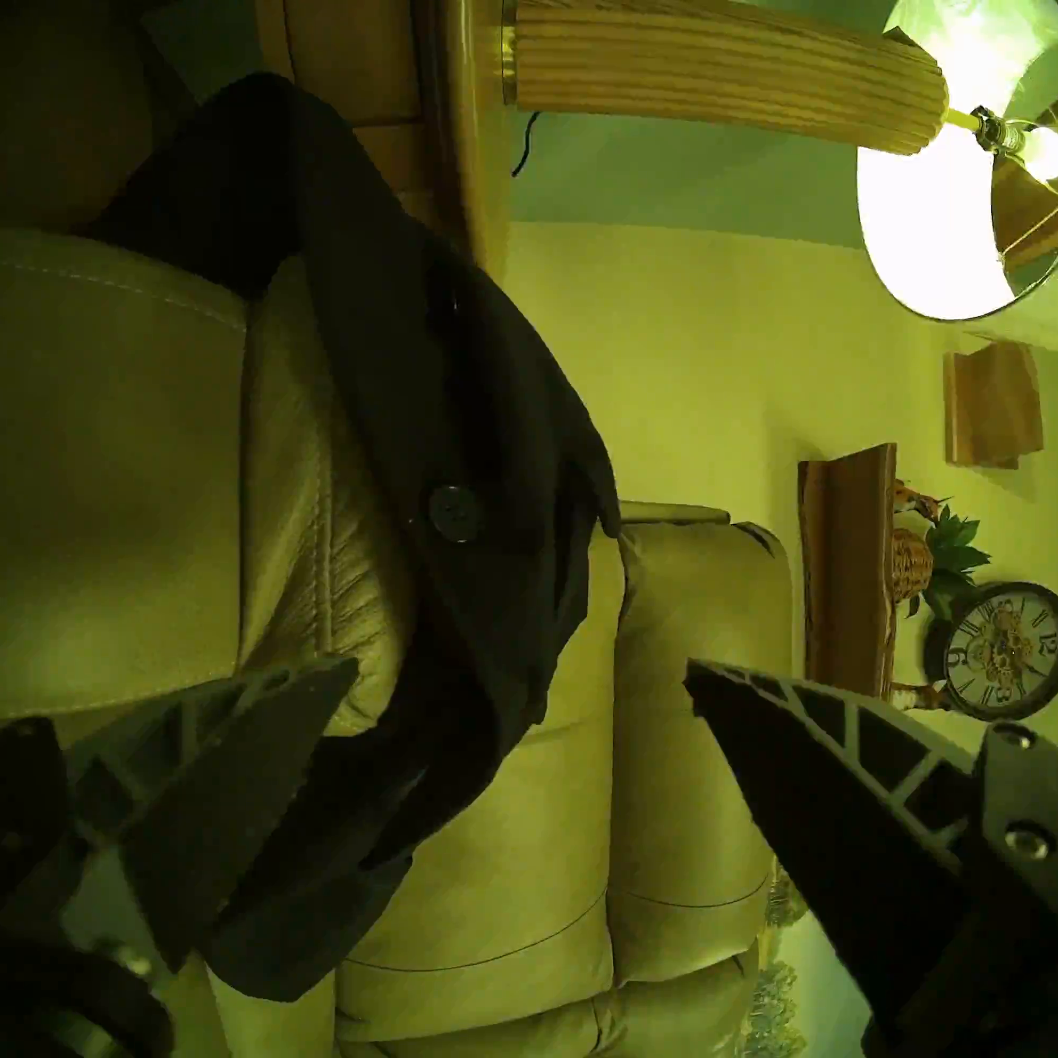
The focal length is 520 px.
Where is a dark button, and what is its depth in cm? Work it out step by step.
Position in the image: (453, 513)
Endpoints: (454, 542), (457, 485)
Size in the image = √((457 − 454)² + (542 − 485)²) = 57 px
Physical size ≈ 2.0 cm
Depth = focal length × physical size / size in the image = 520 × 2.0 / 57 = 18.2 cm
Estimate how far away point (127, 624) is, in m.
0.136
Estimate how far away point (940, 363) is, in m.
1.255
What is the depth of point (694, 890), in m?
0.661
